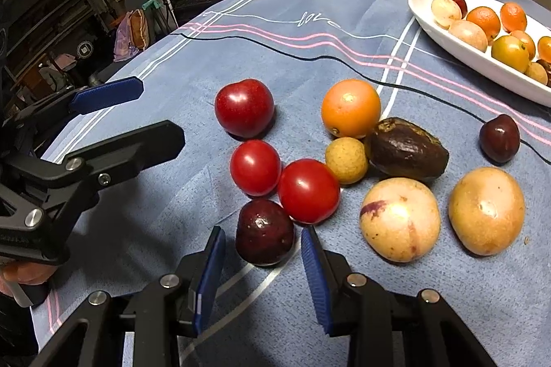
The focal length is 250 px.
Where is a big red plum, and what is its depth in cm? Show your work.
Location: (244, 108)
Edges: (216, 118), (273, 102)
Apparent size = sqrt((273 - 216)^2 + (118 - 102)^2) = 59 px
True size ≈ 4.1 cm
Depth = focal length * true size / apparent size = 250 * 4.1 / 59 = 17.4 cm
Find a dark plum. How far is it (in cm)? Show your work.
Location: (264, 231)
Edges: (261, 266), (270, 200)
Apparent size = sqrt((270 - 261)^2 + (266 - 200)^2) = 67 px
True size ≈ 3.2 cm
Depth = focal length * true size / apparent size = 250 * 3.2 / 67 = 11.9 cm
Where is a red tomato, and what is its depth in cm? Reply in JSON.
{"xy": [309, 190], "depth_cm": 11.5}
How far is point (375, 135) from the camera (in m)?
0.116
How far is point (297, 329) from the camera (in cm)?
9.9
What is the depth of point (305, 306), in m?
0.105
